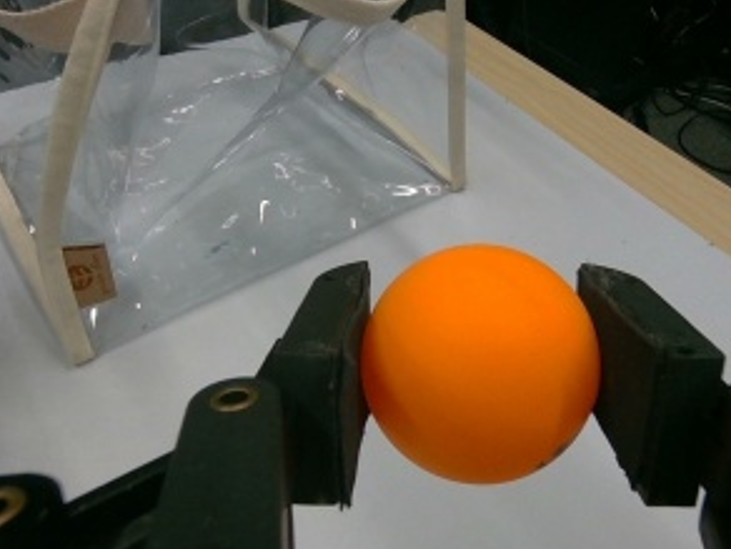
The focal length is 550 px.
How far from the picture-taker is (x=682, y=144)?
1463mm

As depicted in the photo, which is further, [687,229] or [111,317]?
[687,229]

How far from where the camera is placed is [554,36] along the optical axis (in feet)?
5.084

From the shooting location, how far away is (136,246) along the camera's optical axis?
335 mm

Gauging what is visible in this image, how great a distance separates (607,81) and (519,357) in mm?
1712

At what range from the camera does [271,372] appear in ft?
0.247

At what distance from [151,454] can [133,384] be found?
3.9 cm

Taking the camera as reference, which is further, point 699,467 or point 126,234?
point 126,234

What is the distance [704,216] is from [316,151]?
29.1cm

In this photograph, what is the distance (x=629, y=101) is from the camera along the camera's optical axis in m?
1.562

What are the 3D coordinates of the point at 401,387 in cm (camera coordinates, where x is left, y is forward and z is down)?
(-0.6, 8.2, 1.7)

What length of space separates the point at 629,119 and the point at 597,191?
1385mm

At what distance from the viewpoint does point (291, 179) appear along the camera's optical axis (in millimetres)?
377

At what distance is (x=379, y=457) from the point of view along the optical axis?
9.75 inches

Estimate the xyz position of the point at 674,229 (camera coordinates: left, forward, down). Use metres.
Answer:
(-0.207, 0.342, -0.030)

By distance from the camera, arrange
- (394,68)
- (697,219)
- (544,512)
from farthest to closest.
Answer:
1. (394,68)
2. (697,219)
3. (544,512)

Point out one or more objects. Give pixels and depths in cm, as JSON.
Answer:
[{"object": "bag", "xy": [214, 139], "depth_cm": 40.6}, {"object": "orange ball", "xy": [479, 364], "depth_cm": 7.8}]

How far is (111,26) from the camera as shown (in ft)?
0.684
